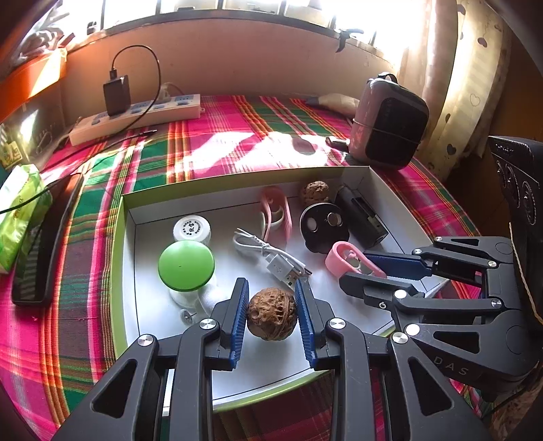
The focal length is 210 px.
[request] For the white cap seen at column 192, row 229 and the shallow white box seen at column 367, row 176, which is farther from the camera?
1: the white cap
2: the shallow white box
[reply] 2
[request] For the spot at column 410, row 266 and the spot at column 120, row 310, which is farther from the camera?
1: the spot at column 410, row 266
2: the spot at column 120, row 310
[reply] 1
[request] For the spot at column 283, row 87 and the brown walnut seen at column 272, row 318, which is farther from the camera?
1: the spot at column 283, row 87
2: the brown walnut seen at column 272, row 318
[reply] 1
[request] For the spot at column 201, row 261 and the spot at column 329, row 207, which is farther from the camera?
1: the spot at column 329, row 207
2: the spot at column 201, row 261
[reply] 1
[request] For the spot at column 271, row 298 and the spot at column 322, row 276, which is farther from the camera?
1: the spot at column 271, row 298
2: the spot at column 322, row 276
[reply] 2
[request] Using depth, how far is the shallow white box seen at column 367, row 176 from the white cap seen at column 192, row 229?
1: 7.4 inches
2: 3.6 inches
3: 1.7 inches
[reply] 1
